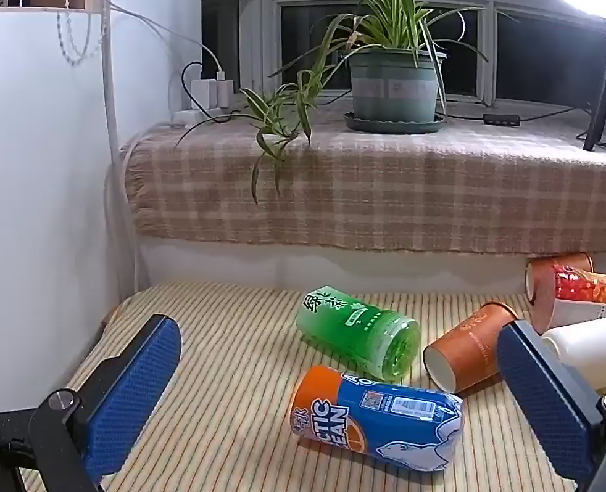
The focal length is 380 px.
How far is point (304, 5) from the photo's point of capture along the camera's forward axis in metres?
1.013

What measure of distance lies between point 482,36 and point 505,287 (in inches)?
34.72

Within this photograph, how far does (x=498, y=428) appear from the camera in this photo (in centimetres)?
27.8

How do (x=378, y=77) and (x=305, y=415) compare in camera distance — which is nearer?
(x=305, y=415)

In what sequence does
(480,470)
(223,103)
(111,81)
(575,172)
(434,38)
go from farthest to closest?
1. (434,38)
2. (223,103)
3. (111,81)
4. (575,172)
5. (480,470)

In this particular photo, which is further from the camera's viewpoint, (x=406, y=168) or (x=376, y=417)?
(x=406, y=168)

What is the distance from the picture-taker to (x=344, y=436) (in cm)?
25.6

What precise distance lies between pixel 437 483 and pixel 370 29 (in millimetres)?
523

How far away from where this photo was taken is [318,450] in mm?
286

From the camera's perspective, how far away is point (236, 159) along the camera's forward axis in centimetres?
45.7

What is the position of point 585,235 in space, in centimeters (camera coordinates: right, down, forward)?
(37.9, -0.7, 41.1)

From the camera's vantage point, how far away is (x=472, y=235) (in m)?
0.442

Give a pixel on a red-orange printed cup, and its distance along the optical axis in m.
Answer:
(577, 289), 0.328 m

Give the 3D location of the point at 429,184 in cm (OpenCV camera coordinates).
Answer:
(14.8, -7.2, 42.7)

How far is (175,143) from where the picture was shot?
1.586 ft

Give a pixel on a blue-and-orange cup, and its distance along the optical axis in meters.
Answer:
(380, 418), 0.246 meters

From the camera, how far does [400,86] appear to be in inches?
18.60

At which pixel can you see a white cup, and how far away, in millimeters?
[596,351], 258 millimeters

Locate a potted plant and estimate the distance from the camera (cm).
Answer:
[395, 82], 47.2 cm

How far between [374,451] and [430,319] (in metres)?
0.226

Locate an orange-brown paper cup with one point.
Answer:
(469, 348)

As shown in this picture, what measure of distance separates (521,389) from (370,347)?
253 millimetres

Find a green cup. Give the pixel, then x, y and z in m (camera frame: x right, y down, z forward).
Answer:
(361,332), at (0.053, 0.081, 0.343)
